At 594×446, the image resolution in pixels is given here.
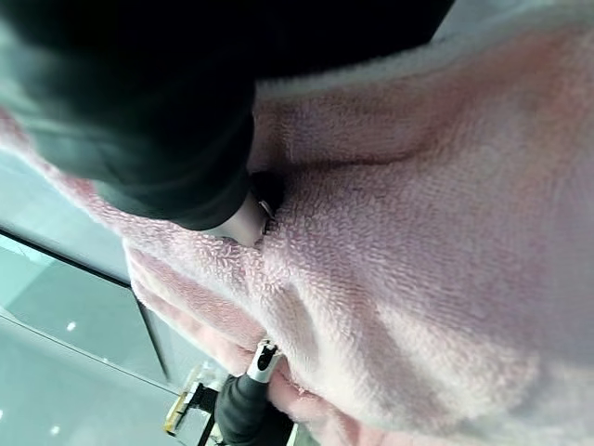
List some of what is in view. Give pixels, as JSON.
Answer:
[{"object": "towel", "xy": [418, 232]}]

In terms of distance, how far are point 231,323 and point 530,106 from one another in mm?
155

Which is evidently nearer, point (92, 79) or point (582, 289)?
point (92, 79)

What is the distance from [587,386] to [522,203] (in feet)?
0.269

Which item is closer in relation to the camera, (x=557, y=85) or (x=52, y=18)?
(x=52, y=18)

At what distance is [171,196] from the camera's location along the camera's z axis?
0.071 metres

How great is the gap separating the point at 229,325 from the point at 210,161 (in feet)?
0.373

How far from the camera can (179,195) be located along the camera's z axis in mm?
72

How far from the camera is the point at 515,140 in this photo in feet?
0.336

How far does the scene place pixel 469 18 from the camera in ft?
0.337

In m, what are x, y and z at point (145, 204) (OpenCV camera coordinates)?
(-0.034, -0.008, 0.073)

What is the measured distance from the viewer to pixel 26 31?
0.038m

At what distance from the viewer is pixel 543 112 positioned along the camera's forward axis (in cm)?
9.8

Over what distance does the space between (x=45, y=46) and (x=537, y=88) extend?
0.431 ft

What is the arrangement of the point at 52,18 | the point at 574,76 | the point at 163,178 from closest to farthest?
1. the point at 52,18
2. the point at 163,178
3. the point at 574,76

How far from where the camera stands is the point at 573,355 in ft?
0.387

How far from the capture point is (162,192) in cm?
6.9

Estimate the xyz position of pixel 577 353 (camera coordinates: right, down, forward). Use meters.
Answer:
(0.119, 0.047, 0.117)
